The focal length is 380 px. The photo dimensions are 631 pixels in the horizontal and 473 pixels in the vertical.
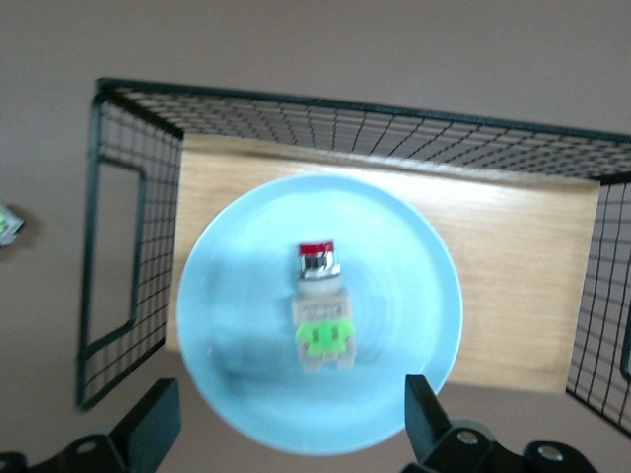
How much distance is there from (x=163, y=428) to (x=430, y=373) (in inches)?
7.00

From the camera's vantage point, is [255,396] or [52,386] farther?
[52,386]

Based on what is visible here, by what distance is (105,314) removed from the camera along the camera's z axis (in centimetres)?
43.5

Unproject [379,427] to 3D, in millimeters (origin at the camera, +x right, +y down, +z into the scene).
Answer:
(39, 122, 248)

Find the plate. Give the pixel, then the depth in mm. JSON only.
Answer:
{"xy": [246, 295], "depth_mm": 265}

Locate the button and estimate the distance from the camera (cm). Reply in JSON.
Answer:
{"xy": [319, 306], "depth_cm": 24.4}

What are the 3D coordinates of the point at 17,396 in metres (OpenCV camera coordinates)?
(-0.352, 0.182, 0.444)

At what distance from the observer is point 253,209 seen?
254 millimetres

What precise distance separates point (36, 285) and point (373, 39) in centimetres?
46.4

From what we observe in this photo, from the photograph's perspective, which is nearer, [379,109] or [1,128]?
[379,109]

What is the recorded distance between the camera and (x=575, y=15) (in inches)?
15.83

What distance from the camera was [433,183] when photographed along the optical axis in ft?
0.86

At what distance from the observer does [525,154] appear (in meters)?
0.24

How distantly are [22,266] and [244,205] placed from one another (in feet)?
1.13

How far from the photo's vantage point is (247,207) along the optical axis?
0.822ft

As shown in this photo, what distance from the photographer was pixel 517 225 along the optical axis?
266 millimetres

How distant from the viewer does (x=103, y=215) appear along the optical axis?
1.393 feet

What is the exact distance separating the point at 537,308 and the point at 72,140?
1.574ft

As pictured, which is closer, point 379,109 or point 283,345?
point 379,109
